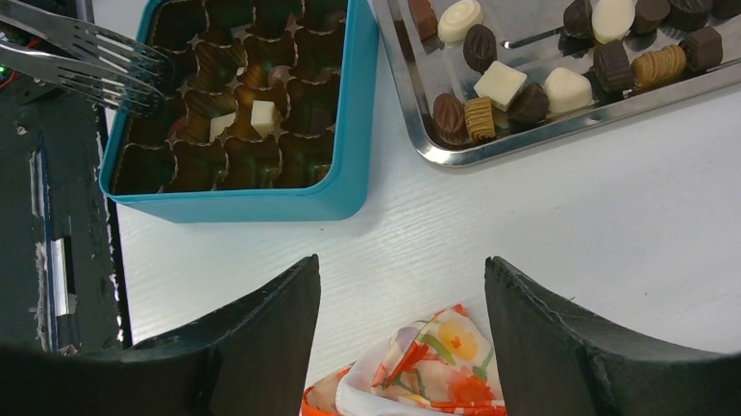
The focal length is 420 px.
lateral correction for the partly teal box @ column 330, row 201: left
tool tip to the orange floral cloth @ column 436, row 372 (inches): 5.1
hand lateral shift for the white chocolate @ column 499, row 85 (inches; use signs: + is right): 2.6
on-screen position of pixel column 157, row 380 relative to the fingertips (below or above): below
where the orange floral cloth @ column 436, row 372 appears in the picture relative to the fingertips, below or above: below
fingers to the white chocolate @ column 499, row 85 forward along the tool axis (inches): 6.8
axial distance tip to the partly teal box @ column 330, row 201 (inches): 3.9
